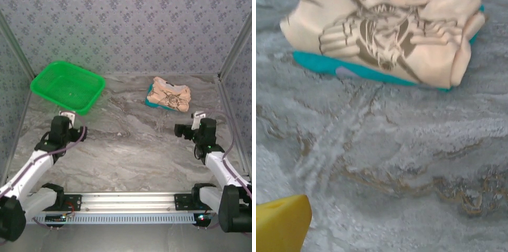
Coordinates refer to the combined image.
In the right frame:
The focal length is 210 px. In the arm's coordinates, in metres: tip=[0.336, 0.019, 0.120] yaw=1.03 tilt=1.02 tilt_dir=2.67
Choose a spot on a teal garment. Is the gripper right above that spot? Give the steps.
Teal garment: pixel (320, 63)
Spot straight below the gripper: (426, 228)
Error right in the image: about -0.120 m
Error up in the image: about 0.188 m
Image right, in the arm's axes = (cos(yaw), sin(yaw)) = (cos(1.03), sin(1.03)) = (0.515, 0.857)
Image up, in the arm's axes = (-sin(yaw), cos(yaw)) = (-0.857, 0.515)
Move = error right * image right + error up * image up = -0.120 * (0.515, 0.857) + 0.188 * (-0.857, 0.515) = (-0.223, -0.006) m
Target = tip + move = (0.336, 0.019) + (-0.223, -0.006) = (0.113, 0.013) m
Length of the move = sqrt((-0.223)^2 + (-0.006)^2) = 0.223 m
Lined up (within 0.02 m)? 0.223 >= 0.02, so no
